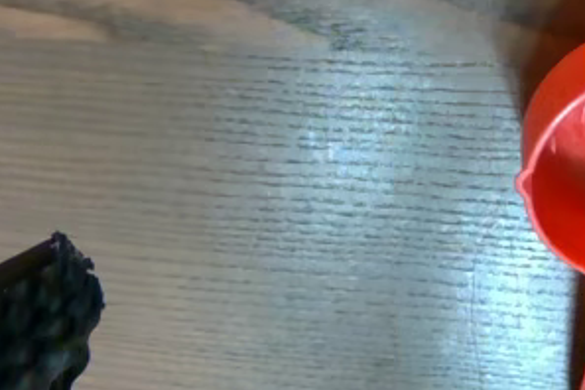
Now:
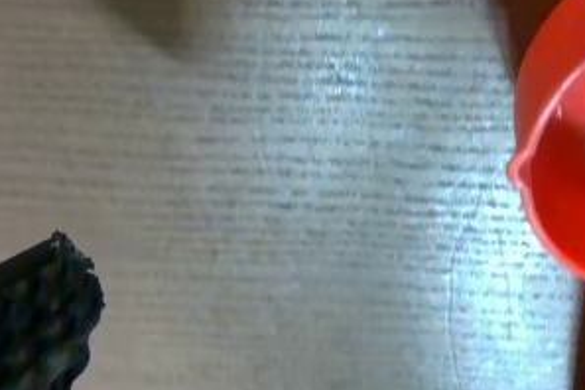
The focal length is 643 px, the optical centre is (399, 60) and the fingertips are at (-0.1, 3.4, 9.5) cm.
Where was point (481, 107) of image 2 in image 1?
[498, 141]
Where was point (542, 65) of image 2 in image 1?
[539, 112]
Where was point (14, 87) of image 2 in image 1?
[155, 120]
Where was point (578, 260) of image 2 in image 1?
[565, 253]
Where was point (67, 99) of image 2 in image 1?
[194, 129]
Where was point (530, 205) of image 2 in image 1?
[532, 213]
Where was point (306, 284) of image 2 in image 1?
[361, 278]
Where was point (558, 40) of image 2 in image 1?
[550, 94]
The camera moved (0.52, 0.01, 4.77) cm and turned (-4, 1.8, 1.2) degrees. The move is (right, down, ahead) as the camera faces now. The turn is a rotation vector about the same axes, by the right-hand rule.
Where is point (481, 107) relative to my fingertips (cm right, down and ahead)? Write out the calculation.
Match in image 1: (498, 141)
Lens distortion: small
Corrected for the turn = (498, 141) rotated by (4, -1.8, -1.2) degrees = (478, 94)
Disparity in y = 94 - 107 = -13 px
Pixels from centre = 94 - 60 = 34 px
Depth = (focal length · move down - pixels from centre · move ahead) / disparity = (643 · 0.01 - 34 · 4.77) / (-13) = (6.43 - 162.18) / (-13) = -155.75 / (-13) = 12.0 cm
Right of the camera = (x - centre x) · depth / focal length = (481 - 399) · 12.0 / 643 = 1.5 cm
Down from the camera = (y - centre y) · depth / focal length = (107 - 60) · 12.0 / 643 = 0.9 cm
From the fingertips = (right, down, depth) - fingertips = (1.5, 0.9, 12.0) - (-0.1, 3.4, 9.5) = (1.6, -2.5, 2.5) cm
Would closing now pinch that exact spot? no
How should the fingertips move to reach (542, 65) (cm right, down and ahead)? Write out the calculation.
Match in image 1: (539, 112)
Lens distortion: small
Corrected for the turn = (539, 112) rotated by (4, -1.8, -1.2) degrees = (518, 64)
Disparity in x = 518 - 542 = -24 px
Pixels from centre = 518 - 399 = 119 px
Depth = (focal length · move right - pixels from centre · move ahead) / disparity = (643 · 0.52 - 119 · 4.77) / (-24) = (334.36 - 567.63) / (-24) = -233.27 / (-24) = 9.7 cm
Right of the camera = (x - centre x) · depth / focal length = (542 - 399) · 9.7 / 643 = 2.2 cm
Down from the camera = (y - centre y) · depth / focal length = (65 - 60) · 9.7 / 643 = 0.1 cm
From the fingertips = (right, down, depth) - fingertips = (2.2, 0.1, 9.7) - (-0.1, 3.4, 9.5) = (2.3, -3.3, 0.2) cm
Would closing now pinch that exact spot? no
